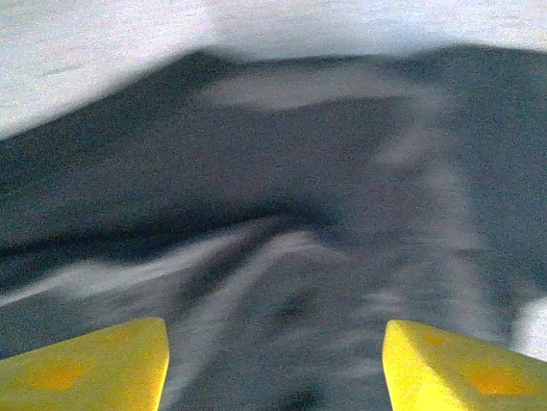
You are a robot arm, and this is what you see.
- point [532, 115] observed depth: 10.4 inches
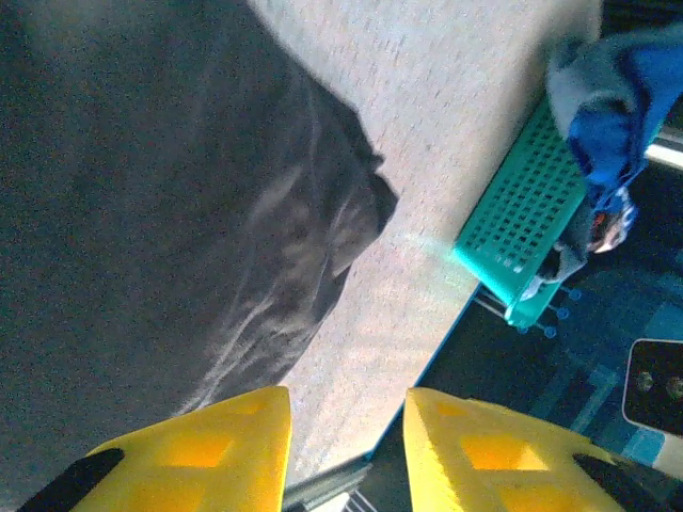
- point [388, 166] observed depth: 13.1 inches
